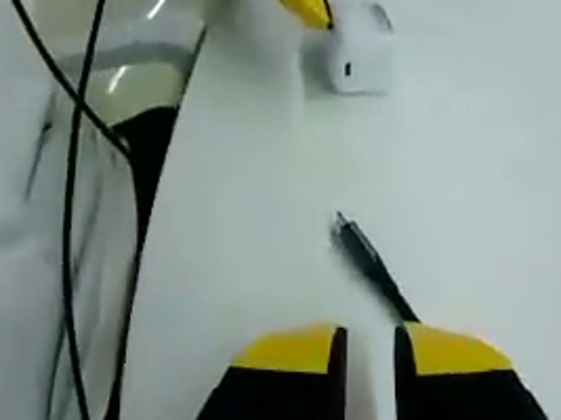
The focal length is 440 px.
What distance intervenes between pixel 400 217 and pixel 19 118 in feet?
0.833

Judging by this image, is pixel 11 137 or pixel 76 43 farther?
pixel 76 43

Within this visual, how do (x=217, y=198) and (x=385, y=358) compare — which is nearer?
(x=385, y=358)

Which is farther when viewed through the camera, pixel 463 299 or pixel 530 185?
pixel 530 185

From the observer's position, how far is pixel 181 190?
19.9 centimetres

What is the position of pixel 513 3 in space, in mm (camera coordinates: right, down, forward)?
(202, -180, 319)

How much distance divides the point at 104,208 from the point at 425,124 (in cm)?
23.8

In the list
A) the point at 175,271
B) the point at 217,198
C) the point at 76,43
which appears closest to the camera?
the point at 175,271

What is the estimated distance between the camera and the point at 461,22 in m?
0.292

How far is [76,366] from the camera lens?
0.786 ft

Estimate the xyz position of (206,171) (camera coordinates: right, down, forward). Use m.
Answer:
(-0.035, -0.017, 0.206)

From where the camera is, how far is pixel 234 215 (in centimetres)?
19.0

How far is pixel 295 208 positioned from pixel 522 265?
10.0 cm

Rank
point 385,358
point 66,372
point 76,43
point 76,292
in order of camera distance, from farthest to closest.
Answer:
1. point 76,43
2. point 76,292
3. point 66,372
4. point 385,358

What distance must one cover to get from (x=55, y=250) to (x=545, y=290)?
0.905ft

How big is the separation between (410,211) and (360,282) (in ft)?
0.141

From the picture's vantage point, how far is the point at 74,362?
0.240 m

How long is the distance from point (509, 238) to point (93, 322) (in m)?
0.254

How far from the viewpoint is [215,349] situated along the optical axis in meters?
0.154

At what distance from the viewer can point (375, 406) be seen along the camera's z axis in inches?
5.45

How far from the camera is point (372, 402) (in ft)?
0.457

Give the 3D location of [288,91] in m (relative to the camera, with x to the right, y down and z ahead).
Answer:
(0.004, -0.066, 0.242)

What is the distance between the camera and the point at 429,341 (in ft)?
0.327
